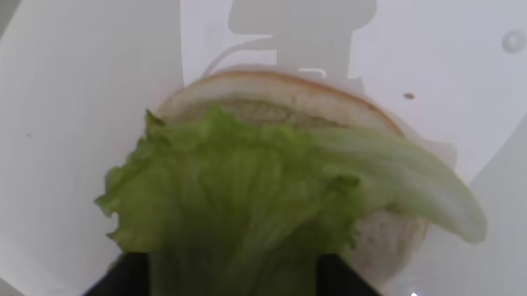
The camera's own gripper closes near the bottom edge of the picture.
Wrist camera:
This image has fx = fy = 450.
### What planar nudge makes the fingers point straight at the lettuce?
0.000 m right, then 0.027 m up

